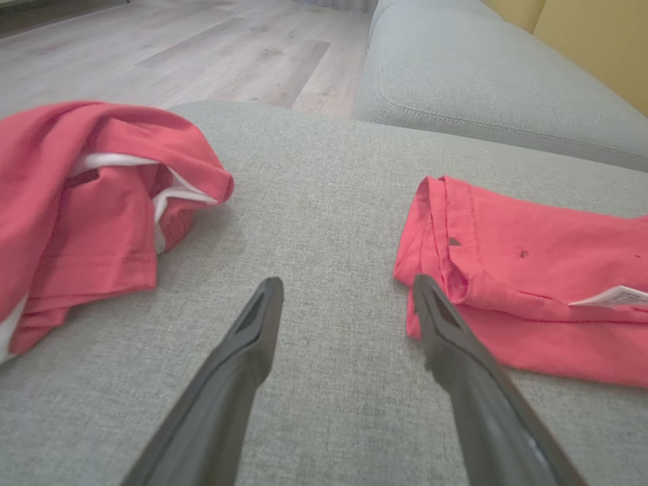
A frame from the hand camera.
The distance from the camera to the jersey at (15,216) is 131 mm.
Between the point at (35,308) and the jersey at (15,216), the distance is 39 mm.
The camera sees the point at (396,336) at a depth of 153 mm.
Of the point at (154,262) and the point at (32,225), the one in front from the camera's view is the point at (32,225).
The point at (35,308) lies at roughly 142 mm from the camera.
